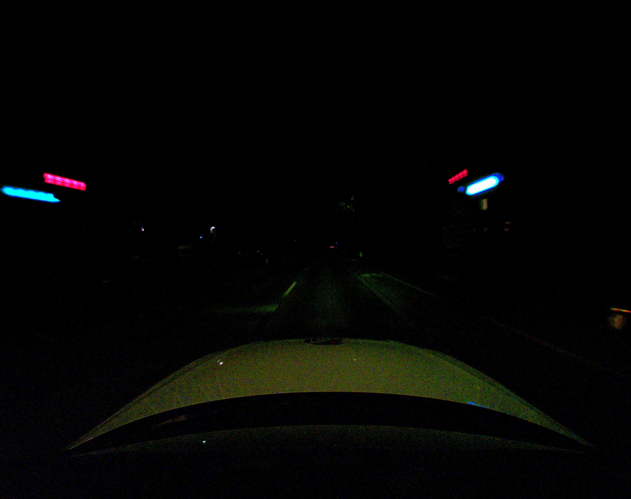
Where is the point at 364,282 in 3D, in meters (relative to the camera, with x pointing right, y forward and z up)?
(1.80, 9.47, -1.35)

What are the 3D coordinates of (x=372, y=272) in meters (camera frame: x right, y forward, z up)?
(2.76, 12.51, -1.25)

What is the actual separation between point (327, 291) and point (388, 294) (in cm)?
225

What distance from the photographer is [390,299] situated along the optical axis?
6268mm

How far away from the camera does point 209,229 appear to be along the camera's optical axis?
173 feet

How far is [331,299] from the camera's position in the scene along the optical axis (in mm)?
6910

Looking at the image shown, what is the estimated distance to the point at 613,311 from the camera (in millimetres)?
3966

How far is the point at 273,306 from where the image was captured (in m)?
6.17

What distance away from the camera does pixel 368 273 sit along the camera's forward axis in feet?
40.3

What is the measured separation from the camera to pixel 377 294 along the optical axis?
7.19 metres

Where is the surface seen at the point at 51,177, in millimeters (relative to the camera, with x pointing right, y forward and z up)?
(-4975, 4381, 1298)

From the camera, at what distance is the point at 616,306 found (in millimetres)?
4249

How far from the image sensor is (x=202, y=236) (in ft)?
160

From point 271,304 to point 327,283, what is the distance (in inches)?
164

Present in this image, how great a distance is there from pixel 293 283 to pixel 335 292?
9.27ft
